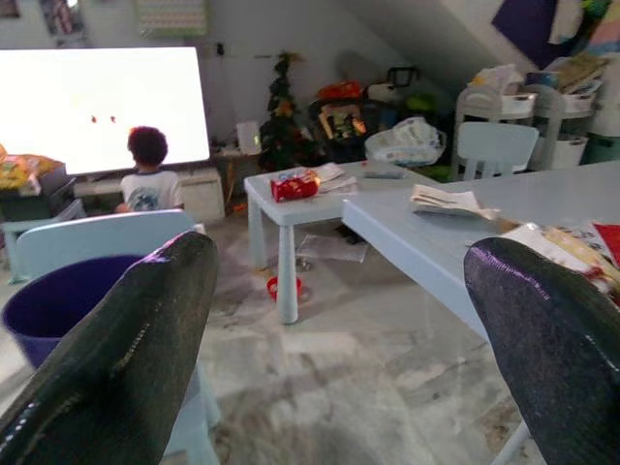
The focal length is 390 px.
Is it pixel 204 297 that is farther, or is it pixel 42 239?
pixel 42 239

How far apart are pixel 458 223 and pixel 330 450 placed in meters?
0.756

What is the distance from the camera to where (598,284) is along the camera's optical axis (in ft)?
1.065

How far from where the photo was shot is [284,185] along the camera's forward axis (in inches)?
55.01

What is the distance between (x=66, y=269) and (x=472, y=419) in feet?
3.527

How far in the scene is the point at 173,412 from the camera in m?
0.078

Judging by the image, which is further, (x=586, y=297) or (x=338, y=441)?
(x=338, y=441)

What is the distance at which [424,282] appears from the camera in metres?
0.469

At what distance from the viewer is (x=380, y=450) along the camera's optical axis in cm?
100.1

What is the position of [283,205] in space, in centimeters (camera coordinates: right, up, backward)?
(-8.8, 7.2, -137.9)

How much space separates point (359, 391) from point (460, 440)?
294mm

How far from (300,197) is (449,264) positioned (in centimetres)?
101.3

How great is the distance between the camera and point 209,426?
1067 millimetres

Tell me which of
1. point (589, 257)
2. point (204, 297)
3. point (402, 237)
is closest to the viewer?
point (204, 297)

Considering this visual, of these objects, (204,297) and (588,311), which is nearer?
(588,311)

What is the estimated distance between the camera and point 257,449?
1.016 m

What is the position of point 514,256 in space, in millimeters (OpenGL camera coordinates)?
(45, -6, -85)

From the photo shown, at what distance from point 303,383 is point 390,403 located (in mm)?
266

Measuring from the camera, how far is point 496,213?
0.534m

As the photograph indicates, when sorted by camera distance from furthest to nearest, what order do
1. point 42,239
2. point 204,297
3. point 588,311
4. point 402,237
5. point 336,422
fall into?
point 336,422
point 42,239
point 402,237
point 204,297
point 588,311

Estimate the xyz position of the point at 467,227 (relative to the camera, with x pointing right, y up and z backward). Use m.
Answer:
(0.215, -0.001, -0.533)

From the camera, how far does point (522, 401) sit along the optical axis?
0.263ft

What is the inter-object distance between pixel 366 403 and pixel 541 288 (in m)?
1.180
